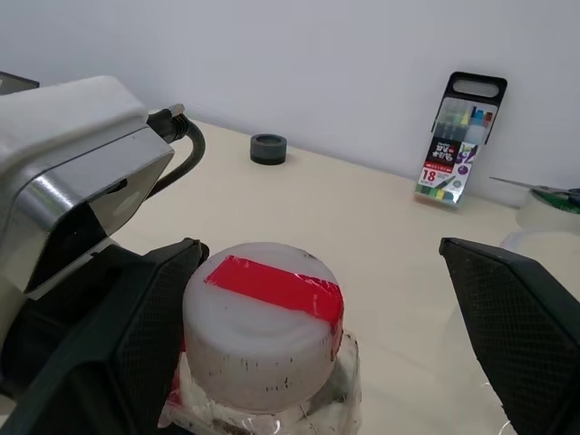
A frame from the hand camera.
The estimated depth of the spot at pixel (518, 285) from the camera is 2.7in.
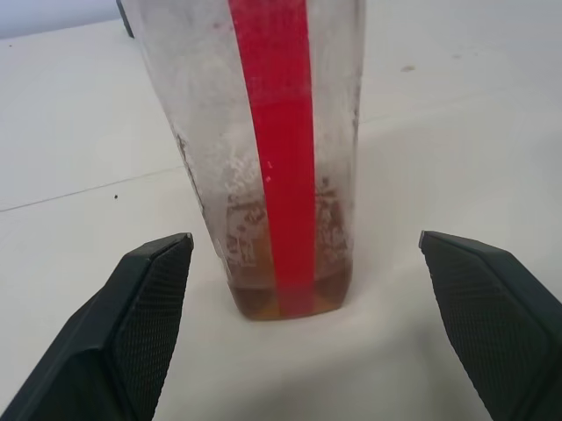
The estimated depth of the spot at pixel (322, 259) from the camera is 4.3in.
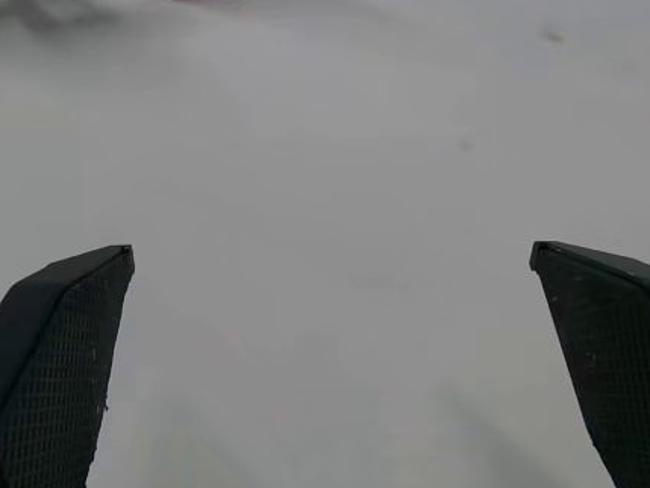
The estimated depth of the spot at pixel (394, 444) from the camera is 6.0in.
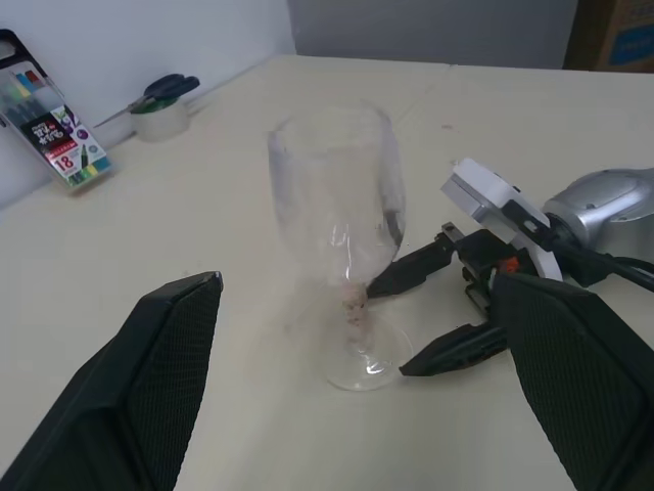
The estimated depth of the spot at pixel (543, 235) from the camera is 8.5in.
